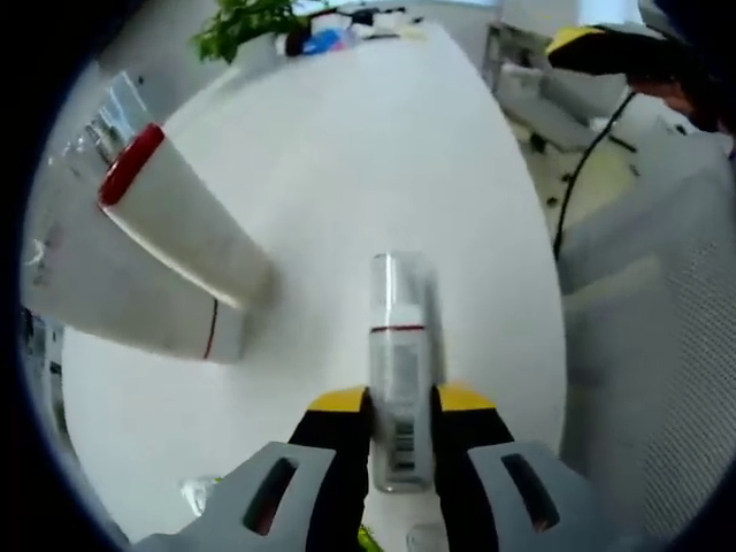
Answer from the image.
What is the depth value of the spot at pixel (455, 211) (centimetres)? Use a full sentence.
The range from the camera to the spot at pixel (455, 211) is 16.9 centimetres.
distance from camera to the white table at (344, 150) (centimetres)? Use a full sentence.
The white table at (344, 150) has a depth from the camera of 20.6 centimetres.
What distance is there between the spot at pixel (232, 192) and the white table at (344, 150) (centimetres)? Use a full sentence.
The segment joining the spot at pixel (232, 192) and the white table at (344, 150) has a length of 12.4 centimetres.
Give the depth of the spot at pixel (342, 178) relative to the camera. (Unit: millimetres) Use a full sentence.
Measured from the camera, the spot at pixel (342, 178) is 190 millimetres away.
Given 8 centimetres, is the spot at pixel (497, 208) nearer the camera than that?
No
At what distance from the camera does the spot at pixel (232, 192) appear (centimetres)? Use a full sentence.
The depth of the spot at pixel (232, 192) is 20.1 centimetres.
